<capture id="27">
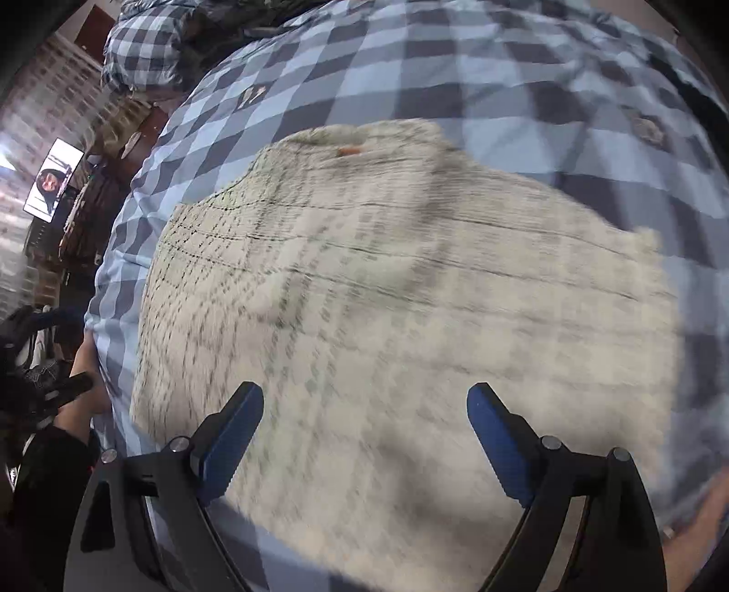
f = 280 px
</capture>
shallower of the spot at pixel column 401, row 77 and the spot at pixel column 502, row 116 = The spot at pixel column 502, row 116.
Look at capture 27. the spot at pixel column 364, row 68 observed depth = 25.8 centimeters.
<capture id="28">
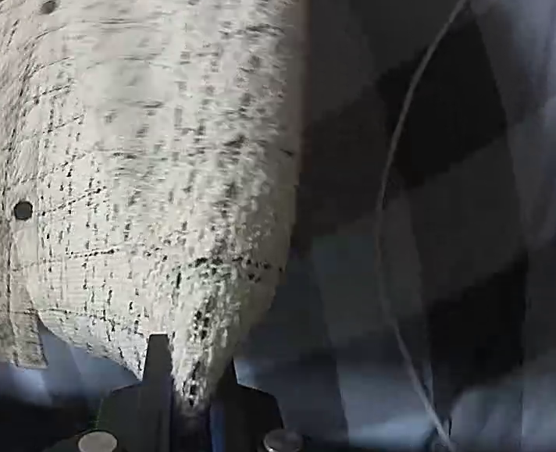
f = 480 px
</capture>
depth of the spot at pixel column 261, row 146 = 12.4 centimeters.
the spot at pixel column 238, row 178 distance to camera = 12.1 centimeters.
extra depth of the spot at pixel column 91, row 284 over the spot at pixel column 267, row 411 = 6.3 centimeters.
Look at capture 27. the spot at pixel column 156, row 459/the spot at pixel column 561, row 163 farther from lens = The spot at pixel column 561, row 163.
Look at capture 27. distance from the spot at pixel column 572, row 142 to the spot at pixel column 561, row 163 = 3.5 centimeters.
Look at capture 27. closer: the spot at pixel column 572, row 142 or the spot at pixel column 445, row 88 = The spot at pixel column 572, row 142.
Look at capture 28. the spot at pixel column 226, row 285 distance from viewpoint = 11.0 centimeters.
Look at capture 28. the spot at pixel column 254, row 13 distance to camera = 12.9 centimeters.
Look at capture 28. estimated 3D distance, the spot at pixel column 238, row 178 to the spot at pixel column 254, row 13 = 5.0 centimeters.
